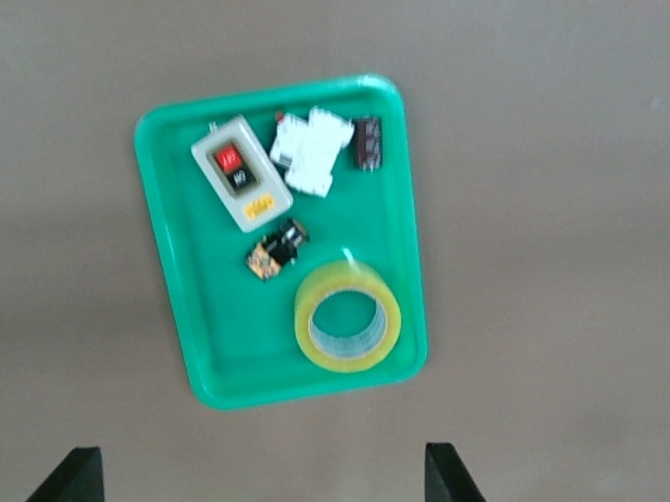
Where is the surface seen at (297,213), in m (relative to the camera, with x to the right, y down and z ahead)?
(-0.040, -0.040, 0.572)

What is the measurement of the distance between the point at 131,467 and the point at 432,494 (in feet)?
1.965

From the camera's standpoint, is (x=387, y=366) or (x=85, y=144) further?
(x=387, y=366)

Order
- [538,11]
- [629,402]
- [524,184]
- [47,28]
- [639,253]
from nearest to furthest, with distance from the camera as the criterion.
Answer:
1. [47,28]
2. [538,11]
3. [524,184]
4. [639,253]
5. [629,402]

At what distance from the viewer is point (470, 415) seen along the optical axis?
2.199ft

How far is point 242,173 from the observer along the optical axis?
19.97 inches

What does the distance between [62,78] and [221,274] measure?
25.0 centimetres

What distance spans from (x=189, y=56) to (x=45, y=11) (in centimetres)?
13.8

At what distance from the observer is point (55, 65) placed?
505mm

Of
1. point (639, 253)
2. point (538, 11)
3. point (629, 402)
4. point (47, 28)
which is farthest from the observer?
point (629, 402)

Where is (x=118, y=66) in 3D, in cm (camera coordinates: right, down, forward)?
(-20.9, -17.8, 51.2)

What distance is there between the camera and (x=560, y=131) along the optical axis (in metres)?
0.582

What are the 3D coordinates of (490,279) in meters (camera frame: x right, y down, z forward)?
(0.173, 0.031, 0.622)

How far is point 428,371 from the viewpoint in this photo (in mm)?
647

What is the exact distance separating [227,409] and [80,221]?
25.7cm

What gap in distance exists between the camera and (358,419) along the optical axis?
0.655 meters

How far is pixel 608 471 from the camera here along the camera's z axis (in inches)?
28.22

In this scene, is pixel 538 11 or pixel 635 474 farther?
pixel 635 474

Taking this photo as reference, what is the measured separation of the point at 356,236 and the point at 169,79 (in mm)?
248

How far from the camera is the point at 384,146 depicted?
21.75 inches

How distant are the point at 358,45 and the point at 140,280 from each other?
0.331 metres

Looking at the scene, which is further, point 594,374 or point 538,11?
point 594,374

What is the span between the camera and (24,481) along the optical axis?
0.628 m
